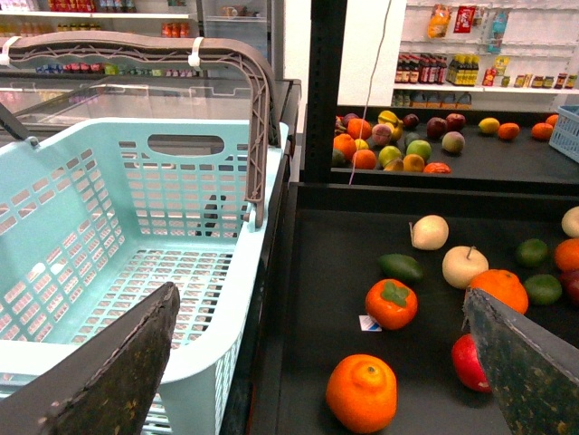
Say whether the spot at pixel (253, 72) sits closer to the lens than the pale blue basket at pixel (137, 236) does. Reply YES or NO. YES.
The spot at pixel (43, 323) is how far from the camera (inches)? 14.6
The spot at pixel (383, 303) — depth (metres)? 0.602
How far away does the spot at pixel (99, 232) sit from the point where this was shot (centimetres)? 48.0
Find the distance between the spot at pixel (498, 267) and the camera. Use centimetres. 76.8
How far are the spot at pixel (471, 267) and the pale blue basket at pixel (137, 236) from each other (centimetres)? 59.8
